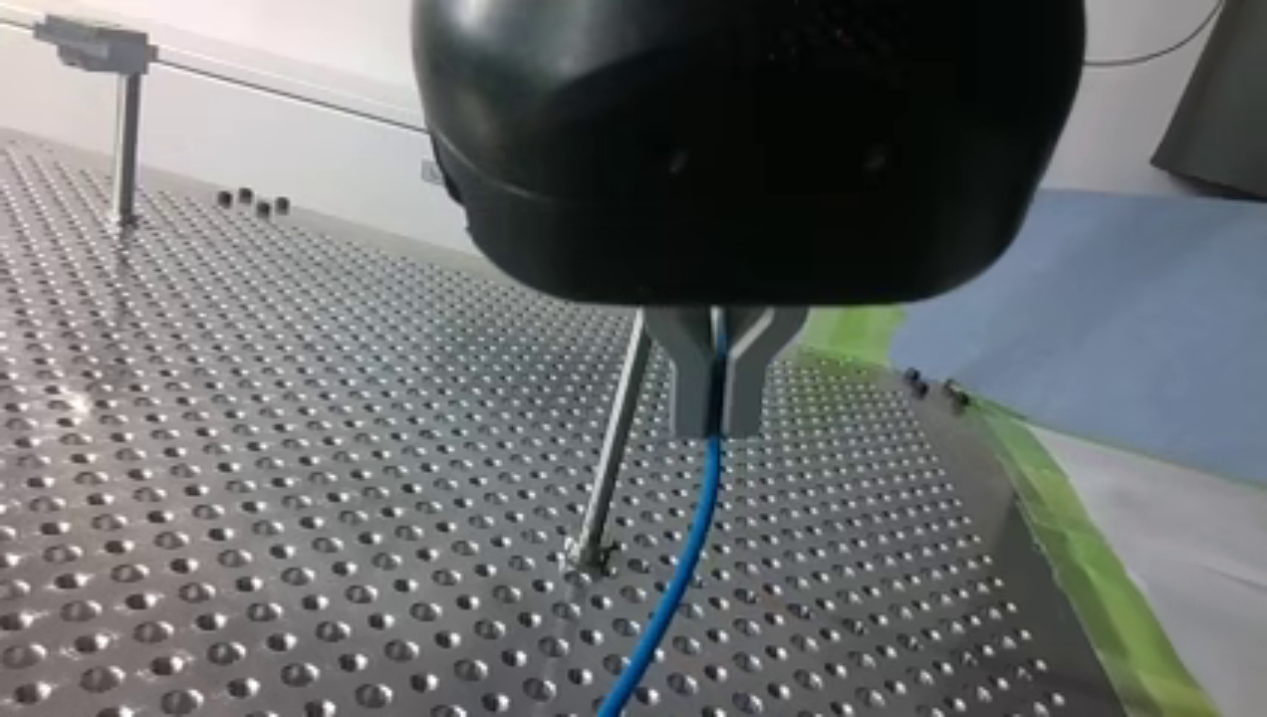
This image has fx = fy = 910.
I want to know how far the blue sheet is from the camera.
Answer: 919 millimetres
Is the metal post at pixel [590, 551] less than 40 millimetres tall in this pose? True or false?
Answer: False
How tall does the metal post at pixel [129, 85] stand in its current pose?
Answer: 85 millimetres
